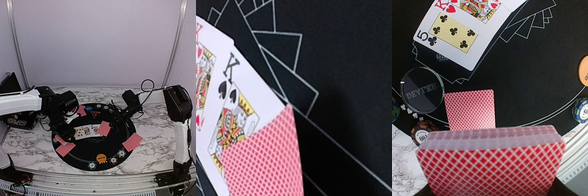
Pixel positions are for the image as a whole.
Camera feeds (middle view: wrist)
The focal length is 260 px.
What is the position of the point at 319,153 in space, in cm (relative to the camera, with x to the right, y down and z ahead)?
(1.0, 2.1, 10.1)

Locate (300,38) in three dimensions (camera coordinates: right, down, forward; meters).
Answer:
(0.002, -0.025, 0.109)

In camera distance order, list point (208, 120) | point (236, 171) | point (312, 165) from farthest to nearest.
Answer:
point (208, 120) → point (236, 171) → point (312, 165)

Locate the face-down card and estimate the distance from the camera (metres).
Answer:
(264, 186), 0.116 metres

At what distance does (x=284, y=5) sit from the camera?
11.5 centimetres

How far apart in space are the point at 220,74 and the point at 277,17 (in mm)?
56

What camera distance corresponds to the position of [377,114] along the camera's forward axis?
0.083 meters

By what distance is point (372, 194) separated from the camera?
0.083 meters

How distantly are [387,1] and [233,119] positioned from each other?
3.99 inches

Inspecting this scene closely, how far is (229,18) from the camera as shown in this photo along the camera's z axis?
15.1 centimetres

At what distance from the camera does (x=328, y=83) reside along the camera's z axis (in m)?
0.098

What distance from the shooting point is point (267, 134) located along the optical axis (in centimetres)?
11.0

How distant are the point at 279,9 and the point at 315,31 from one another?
0.026 m

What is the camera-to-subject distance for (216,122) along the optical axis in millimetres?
160

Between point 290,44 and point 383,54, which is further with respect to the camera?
point 290,44

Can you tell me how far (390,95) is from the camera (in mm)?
80

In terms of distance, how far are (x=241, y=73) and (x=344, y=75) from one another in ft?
0.216

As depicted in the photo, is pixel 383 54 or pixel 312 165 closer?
pixel 383 54
